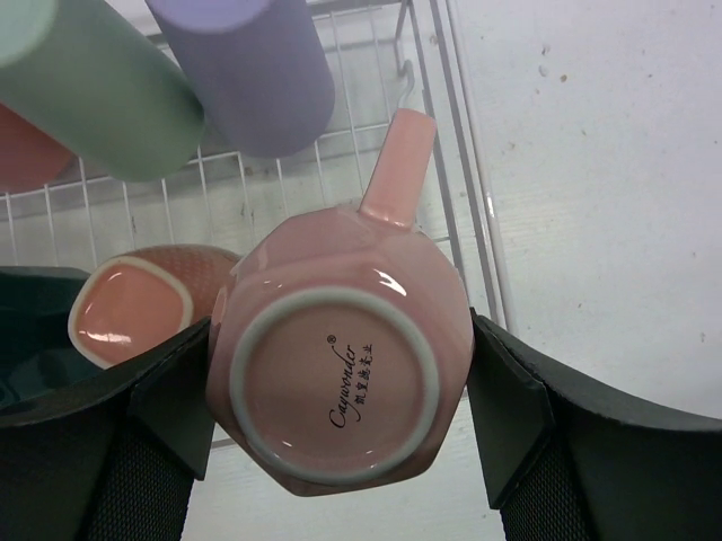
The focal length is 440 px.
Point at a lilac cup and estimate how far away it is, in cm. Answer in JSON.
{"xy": [248, 68], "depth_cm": 19.4}
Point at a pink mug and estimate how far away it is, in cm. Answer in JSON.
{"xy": [340, 372], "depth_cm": 10.0}
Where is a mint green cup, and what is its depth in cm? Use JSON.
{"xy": [90, 90], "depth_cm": 19.9}
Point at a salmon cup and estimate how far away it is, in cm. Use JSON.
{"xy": [130, 309], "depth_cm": 18.6}
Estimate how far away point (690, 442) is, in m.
0.043
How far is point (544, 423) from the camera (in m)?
0.079
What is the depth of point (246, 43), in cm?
17.8
